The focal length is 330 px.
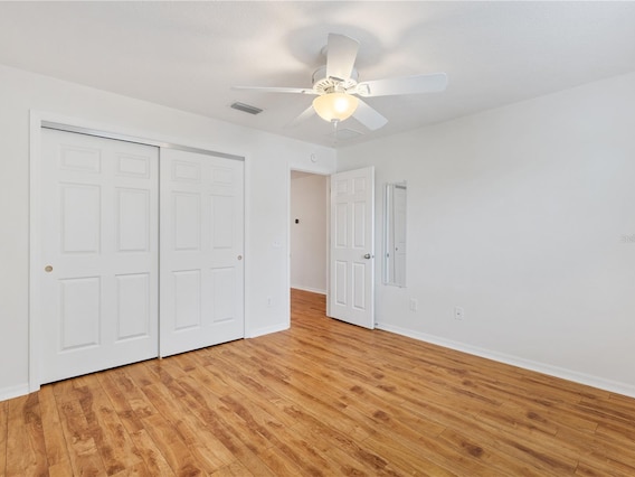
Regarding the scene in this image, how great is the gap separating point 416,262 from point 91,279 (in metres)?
3.33

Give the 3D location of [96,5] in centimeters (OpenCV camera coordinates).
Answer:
(-119, -126, 172)

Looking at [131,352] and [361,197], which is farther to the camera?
[361,197]

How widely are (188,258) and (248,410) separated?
5.56 ft

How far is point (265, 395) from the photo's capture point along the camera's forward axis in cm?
247

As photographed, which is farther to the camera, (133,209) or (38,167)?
(133,209)

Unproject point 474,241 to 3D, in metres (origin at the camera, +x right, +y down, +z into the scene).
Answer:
(1.60, 0.03, 3.45)

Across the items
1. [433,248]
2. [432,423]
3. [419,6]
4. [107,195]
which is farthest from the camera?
[433,248]

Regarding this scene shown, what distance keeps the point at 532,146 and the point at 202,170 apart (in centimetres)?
317

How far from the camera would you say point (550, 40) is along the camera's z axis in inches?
84.2

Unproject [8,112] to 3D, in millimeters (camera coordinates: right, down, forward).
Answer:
(-2296, -933, 2343)

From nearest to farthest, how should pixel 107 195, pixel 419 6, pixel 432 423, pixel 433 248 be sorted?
pixel 419 6 → pixel 432 423 → pixel 107 195 → pixel 433 248

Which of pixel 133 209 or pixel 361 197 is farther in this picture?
pixel 361 197

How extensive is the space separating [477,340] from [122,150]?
388 centimetres

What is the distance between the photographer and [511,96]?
9.83 feet

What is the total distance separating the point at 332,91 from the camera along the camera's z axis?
2.09 m

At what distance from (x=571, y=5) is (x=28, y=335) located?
13.5 ft

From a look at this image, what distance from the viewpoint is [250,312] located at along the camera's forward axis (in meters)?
3.85

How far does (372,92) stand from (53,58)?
224 cm

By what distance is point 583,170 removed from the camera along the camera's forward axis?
282 centimetres

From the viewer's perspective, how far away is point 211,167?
3491 millimetres

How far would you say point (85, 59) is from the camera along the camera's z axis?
226 cm

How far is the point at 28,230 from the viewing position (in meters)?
2.41
